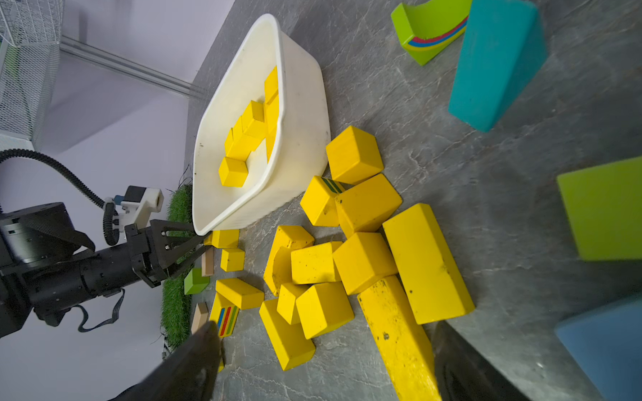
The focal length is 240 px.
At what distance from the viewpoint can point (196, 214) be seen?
33.3cm

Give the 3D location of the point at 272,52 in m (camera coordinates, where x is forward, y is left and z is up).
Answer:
(0.263, 0.053, 0.150)

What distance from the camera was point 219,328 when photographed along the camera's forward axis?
0.347m

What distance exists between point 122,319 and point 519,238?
0.843 meters

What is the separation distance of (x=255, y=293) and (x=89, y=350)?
1.984 feet

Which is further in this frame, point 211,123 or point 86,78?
point 86,78

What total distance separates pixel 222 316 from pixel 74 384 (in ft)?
1.809

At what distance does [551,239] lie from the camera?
4.45 inches

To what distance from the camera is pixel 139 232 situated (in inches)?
12.62

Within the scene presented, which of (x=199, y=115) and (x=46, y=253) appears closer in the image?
(x=46, y=253)

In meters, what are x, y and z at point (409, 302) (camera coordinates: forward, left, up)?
(0.157, -0.057, -0.061)

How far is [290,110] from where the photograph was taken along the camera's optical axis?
0.188 metres

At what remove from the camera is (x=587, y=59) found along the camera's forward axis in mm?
109

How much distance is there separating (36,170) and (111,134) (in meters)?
0.170

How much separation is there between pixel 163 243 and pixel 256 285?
13.5cm

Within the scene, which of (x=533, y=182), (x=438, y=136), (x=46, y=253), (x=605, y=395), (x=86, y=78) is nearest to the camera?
(x=605, y=395)

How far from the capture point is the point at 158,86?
0.758 meters

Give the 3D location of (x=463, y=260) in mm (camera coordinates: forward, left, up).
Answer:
(140, -83, -32)

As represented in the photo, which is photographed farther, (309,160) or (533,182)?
(309,160)

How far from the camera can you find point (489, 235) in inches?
5.19

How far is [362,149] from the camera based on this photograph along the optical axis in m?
0.175

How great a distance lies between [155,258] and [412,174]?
0.327m

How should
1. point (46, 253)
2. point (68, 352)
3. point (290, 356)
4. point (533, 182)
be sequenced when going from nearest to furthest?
1. point (533, 182)
2. point (290, 356)
3. point (46, 253)
4. point (68, 352)
